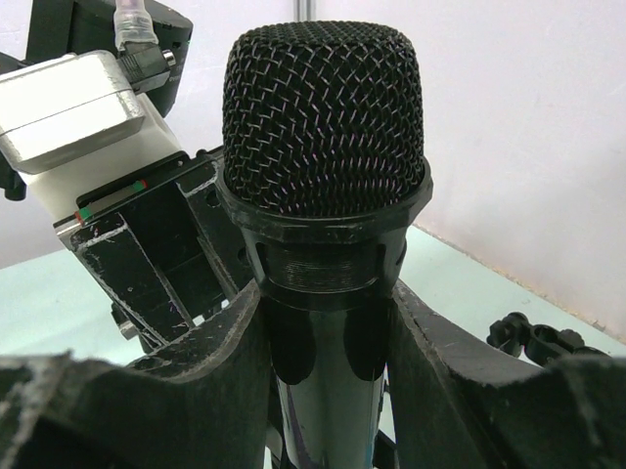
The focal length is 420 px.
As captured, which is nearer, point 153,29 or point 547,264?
point 153,29

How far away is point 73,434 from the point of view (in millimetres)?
34

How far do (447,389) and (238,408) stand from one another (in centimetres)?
3.7

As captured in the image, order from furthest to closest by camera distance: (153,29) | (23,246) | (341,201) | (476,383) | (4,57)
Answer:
(23,246)
(4,57)
(153,29)
(341,201)
(476,383)

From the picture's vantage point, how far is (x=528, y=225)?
605 mm

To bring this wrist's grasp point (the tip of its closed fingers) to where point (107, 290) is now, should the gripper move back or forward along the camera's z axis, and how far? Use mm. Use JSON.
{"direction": "forward", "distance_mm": 19}

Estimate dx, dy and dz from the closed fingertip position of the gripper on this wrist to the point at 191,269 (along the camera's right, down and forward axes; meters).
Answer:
(-0.059, -0.003, 0.037)

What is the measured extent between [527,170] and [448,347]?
58.0 centimetres

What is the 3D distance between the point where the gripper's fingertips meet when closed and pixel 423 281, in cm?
50.7

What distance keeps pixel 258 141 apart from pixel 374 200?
2.5cm

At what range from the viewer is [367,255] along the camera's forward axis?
3.55 inches

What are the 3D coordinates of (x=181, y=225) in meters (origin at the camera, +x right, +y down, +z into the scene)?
(-0.055, -0.004, 0.179)

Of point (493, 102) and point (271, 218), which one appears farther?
point (493, 102)

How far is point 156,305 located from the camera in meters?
0.18

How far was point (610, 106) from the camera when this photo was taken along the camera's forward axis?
1.553 ft

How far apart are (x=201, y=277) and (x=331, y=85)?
0.14 metres

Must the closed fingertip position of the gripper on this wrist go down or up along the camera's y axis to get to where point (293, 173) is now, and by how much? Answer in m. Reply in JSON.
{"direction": "up", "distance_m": 0.030}

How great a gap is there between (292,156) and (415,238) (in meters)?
0.67

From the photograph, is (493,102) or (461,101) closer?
(493,102)

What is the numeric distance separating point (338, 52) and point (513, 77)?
577 mm

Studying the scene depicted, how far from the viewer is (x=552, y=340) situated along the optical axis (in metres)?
0.28

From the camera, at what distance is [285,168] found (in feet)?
0.27

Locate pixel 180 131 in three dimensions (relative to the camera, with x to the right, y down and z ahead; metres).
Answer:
(-0.244, -0.191, 0.790)

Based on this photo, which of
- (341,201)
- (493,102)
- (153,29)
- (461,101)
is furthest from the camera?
(461,101)

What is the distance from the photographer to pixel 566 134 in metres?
0.52

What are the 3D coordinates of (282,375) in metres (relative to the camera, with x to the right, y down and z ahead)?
(-0.009, 0.042, 0.124)

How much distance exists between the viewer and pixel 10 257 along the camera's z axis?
28.16 inches
